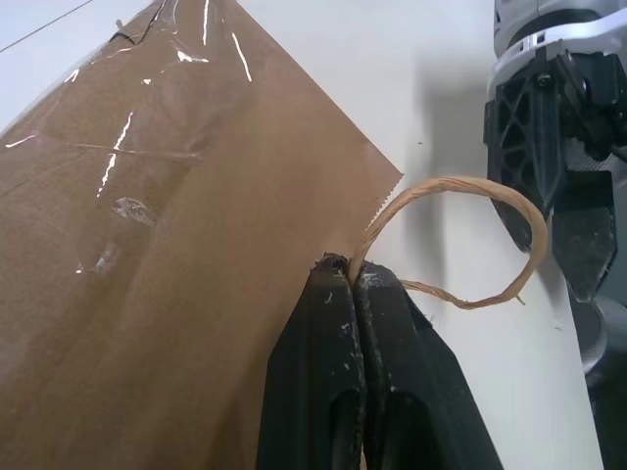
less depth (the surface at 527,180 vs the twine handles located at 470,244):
the surface at 527,180
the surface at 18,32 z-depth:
28.6 cm
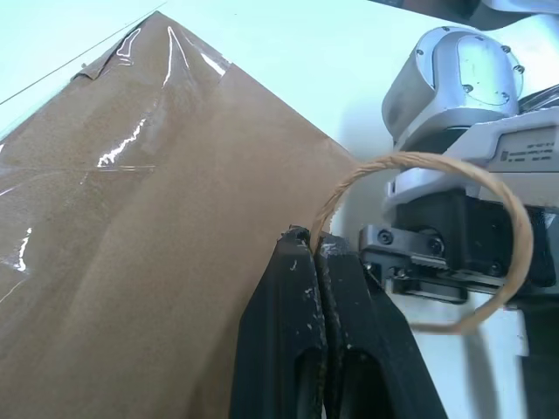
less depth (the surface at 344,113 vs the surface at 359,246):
the surface at 359,246
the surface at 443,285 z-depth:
14.7 cm
